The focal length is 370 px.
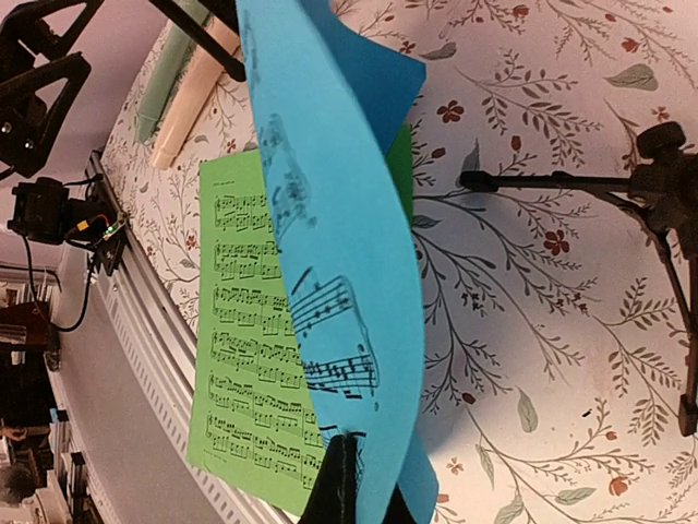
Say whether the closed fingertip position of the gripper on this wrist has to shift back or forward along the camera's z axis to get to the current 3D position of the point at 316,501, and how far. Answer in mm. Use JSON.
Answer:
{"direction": "back", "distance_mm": 31}

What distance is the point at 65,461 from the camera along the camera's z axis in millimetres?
556

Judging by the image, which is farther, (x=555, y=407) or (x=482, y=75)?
(x=482, y=75)

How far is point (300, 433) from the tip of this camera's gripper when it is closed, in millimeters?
184

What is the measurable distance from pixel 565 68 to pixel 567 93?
0.018 metres

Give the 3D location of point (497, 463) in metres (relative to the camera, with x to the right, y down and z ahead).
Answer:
(0.085, 0.118, 0.181)

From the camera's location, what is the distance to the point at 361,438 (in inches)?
3.29

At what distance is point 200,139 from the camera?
0.367 meters

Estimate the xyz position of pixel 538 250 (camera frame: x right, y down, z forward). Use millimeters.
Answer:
(102, -5, 185)

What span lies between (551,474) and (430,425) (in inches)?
3.16

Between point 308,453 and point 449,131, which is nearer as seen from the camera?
point 449,131

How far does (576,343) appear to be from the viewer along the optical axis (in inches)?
6.62

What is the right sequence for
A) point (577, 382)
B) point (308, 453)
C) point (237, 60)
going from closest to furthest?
1. point (577, 382)
2. point (308, 453)
3. point (237, 60)

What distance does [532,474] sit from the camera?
169 mm

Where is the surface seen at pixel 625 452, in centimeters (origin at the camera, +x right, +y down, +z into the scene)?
(14.9, 10.4, 14.3)

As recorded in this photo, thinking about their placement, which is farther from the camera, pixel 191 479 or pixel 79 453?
pixel 79 453

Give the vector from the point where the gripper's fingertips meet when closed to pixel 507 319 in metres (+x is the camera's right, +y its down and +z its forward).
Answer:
(0.085, -0.020, 0.097)

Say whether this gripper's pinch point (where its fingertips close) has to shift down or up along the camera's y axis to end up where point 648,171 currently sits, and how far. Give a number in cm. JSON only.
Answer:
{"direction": "up", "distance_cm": 8.3}

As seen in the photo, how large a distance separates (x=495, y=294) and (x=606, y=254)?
67mm

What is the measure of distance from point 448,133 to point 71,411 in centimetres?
83.2

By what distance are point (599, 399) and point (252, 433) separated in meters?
0.257

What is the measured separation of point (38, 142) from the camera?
16.8 cm

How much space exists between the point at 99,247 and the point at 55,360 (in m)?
0.380

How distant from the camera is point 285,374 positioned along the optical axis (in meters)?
0.267

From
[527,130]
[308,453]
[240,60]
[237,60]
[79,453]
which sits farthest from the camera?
[79,453]

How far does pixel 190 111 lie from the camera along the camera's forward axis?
14.07 inches

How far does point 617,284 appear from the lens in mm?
159
